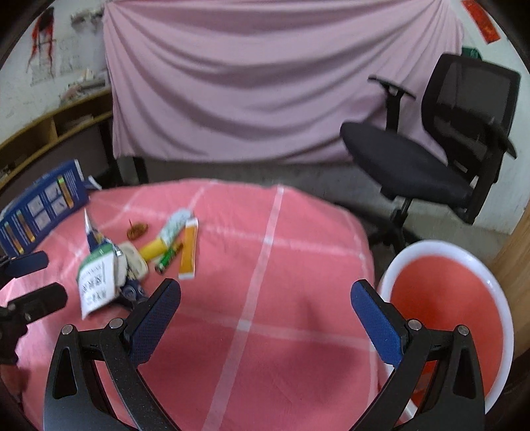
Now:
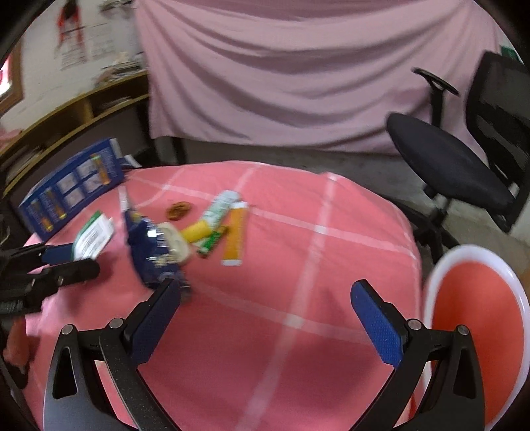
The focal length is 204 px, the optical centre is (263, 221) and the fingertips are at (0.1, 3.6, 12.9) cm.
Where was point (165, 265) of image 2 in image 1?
[127, 282]
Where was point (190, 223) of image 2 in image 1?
[148, 241]
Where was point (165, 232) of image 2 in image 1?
[125, 251]
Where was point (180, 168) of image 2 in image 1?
[138, 189]
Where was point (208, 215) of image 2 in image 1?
[164, 234]
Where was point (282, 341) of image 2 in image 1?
[236, 344]
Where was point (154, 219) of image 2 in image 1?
[115, 239]
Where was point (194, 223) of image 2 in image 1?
[152, 241]
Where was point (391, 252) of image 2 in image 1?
[338, 256]
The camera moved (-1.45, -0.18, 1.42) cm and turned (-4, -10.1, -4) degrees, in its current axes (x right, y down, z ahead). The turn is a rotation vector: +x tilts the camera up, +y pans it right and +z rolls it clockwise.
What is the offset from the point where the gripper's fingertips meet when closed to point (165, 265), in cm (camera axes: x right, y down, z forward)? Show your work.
Same point in image 1: (127, 282)
Lens distortion: too large to triangulate
Estimated depth ≈ 13.4 cm
Right of the camera ≈ -7.1 cm
Down from the camera ≈ 3.2 cm
From the fingertips = (right, down, depth) − fingertips = (-7.1, 3.2, 13.4) − (0.1, 3.6, 12.9) = (-7.2, -0.4, 0.5) cm
Between the fingers? no
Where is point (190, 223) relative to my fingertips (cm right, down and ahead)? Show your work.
Same point in image 1: (148, 241)
Lens distortion: too large to triangulate
Estimated depth ≈ 20.8 cm
Right of the camera ≈ -7.7 cm
Down from the camera ≈ 0.2 cm
From the fingertips = (right, down, depth) − fingertips = (-7.7, 0.2, 20.8) − (0.1, 3.6, 12.9) = (-7.8, -3.4, 7.9) cm
Between the fingers? no
